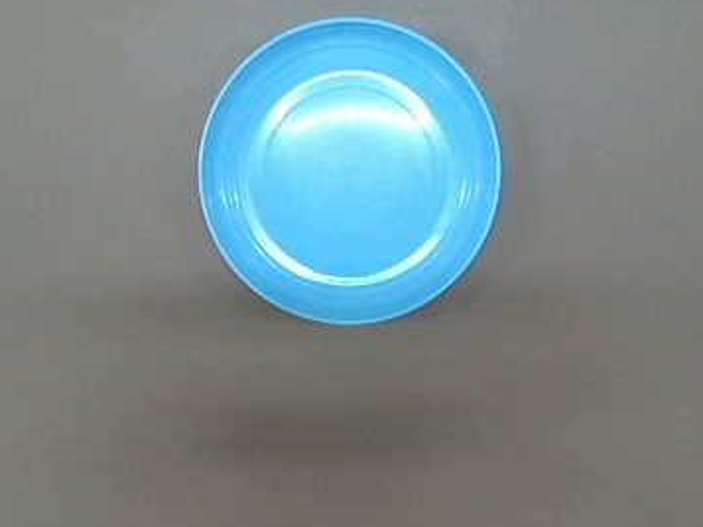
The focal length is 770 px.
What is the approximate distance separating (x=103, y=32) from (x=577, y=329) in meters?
0.38

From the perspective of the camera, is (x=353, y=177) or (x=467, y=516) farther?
(x=467, y=516)

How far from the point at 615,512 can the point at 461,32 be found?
0.36 metres

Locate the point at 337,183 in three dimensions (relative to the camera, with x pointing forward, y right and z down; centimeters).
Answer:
(52.4, -1.0, -5.3)

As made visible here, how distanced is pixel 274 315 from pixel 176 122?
5.84 inches

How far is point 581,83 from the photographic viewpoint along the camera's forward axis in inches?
20.51

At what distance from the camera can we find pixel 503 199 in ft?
1.74

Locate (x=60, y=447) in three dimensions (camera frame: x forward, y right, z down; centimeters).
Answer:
(55.2, -21.8, 13.8)

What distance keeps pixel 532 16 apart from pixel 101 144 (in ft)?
0.98

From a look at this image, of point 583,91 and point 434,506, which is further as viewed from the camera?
point 434,506

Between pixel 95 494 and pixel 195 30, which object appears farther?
pixel 95 494

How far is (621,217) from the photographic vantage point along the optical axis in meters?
0.53

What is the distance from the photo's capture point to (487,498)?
1.830 feet

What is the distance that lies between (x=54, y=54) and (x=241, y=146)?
14.1cm

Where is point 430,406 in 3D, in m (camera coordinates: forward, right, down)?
(0.548, 0.056, 0.104)

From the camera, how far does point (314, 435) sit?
0.55 m

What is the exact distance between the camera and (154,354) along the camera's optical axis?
1.782 feet

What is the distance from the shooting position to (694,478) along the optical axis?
1.830 ft

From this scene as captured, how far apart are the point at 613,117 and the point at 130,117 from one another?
32.4 cm

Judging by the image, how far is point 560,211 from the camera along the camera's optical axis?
53.2 centimetres

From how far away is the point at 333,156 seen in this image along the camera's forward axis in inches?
20.55
